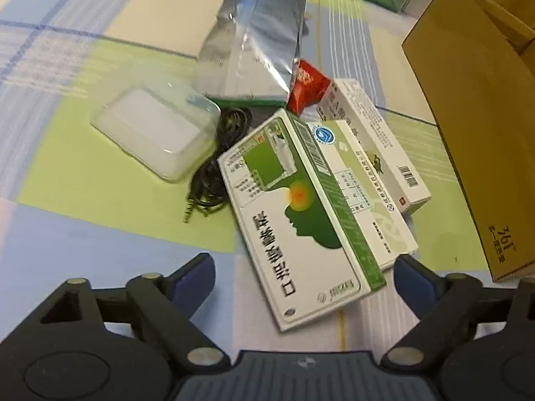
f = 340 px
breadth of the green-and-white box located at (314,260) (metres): 0.061
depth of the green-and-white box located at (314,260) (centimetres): 16.8
